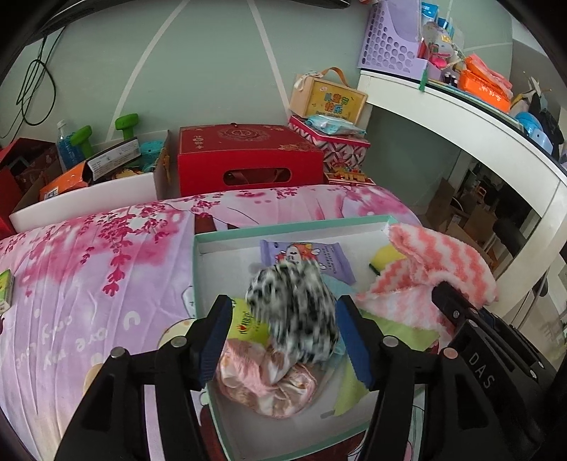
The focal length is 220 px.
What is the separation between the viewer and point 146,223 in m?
0.271

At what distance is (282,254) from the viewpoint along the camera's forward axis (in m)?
0.238

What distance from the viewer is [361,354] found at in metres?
0.075

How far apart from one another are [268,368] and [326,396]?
0.238ft

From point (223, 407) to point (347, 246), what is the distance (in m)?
0.245

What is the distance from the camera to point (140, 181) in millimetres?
305

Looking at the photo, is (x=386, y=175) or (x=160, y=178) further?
(x=386, y=175)

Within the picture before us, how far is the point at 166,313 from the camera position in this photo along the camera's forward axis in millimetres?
190

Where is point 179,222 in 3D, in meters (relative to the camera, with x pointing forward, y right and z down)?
(0.284, -0.145, -0.030)

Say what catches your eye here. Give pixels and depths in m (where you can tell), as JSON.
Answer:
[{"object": "mint-rimmed box", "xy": [283, 228], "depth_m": 0.270}, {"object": "yellow sponge", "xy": [386, 258]}, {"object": "purple packet", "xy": [307, 254]}, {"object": "bed", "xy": [88, 283]}]

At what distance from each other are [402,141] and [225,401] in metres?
1.176

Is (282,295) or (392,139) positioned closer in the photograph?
(282,295)

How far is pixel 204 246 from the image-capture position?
0.246 meters

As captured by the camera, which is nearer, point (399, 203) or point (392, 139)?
point (399, 203)

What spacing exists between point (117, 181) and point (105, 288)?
0.659 ft

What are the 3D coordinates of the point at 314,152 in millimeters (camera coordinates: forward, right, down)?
(480, 76, -217)

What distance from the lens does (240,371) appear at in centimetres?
13.0

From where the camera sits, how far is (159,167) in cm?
36.4
